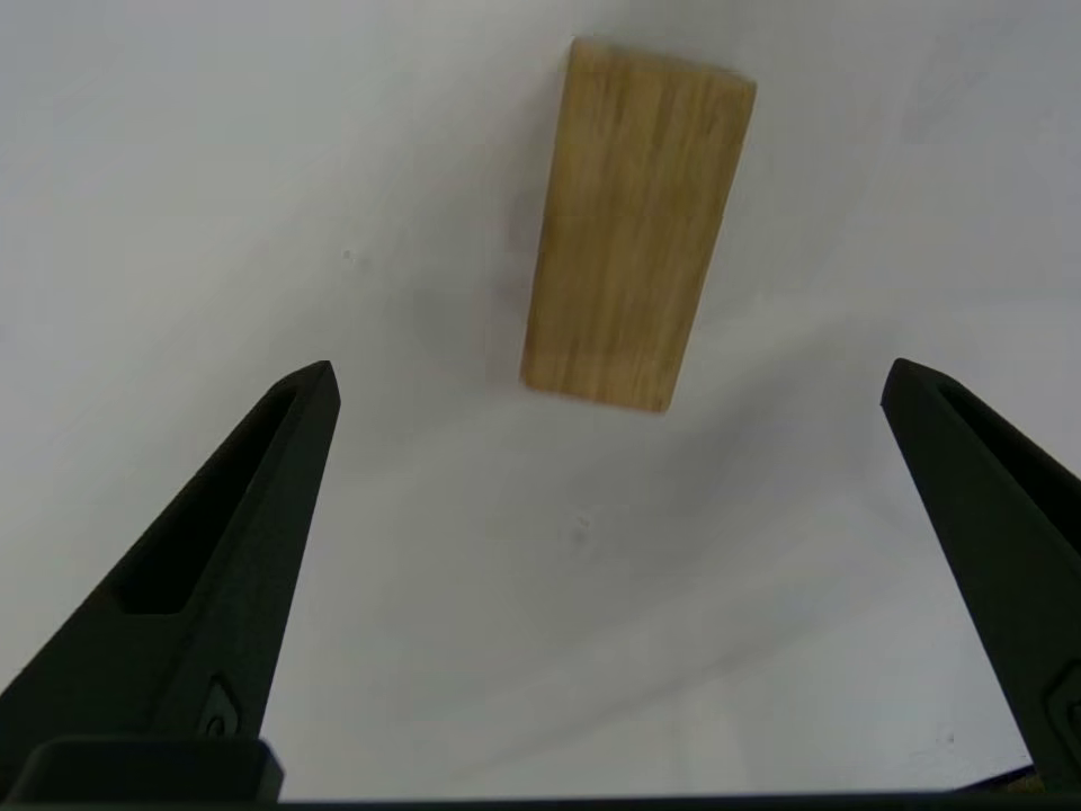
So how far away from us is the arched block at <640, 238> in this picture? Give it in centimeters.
approximately 12.2 cm

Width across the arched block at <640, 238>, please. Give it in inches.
approximately 1.1 in

